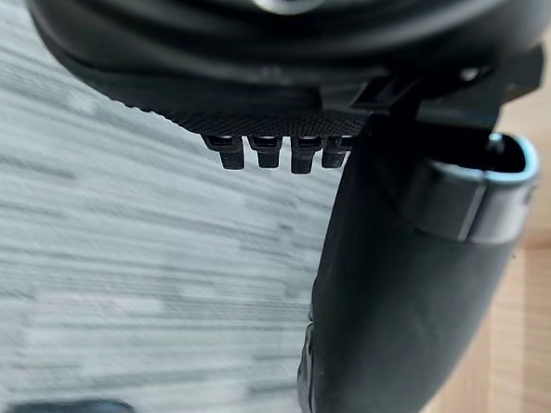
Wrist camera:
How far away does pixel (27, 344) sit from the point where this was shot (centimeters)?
45.6cm
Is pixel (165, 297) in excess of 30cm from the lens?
yes
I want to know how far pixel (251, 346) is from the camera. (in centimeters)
65.5cm
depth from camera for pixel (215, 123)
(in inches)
3.1in
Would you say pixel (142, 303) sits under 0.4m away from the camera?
no
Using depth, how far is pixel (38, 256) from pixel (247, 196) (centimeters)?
40.5cm
